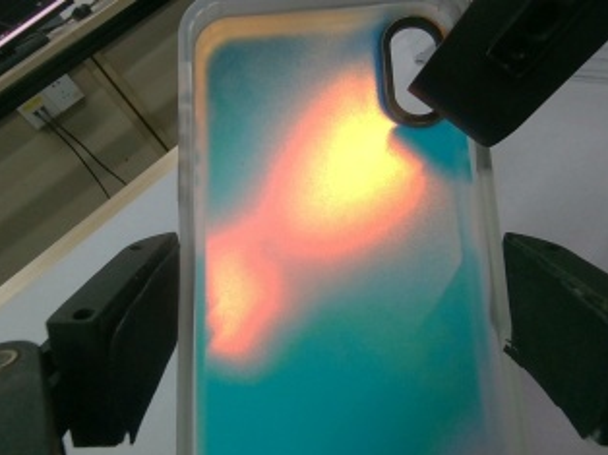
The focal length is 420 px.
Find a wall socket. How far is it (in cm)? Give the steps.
Position in the image: (60, 95)
Edges: (26, 119), (75, 85)
Span in pixels = sqrt((75 - 26)^2 + (119 - 85)^2) = 60 px
Real span ≈ 16.9 cm
Distance = focal length * real span / span in pixels = 420 * 16.9 / 60 = 118.3 cm
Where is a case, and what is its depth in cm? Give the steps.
Position in the image: (339, 345)
Edges: (182, 233), (483, 233)
Span in pixels = 483 - 182 = 301 px
Real span ≈ 6.4 cm
Distance = focal length * real span / span in pixels = 420 * 6.4 / 301 = 8.9 cm
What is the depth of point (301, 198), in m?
0.093
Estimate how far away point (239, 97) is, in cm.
9.7
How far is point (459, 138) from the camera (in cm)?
9.3
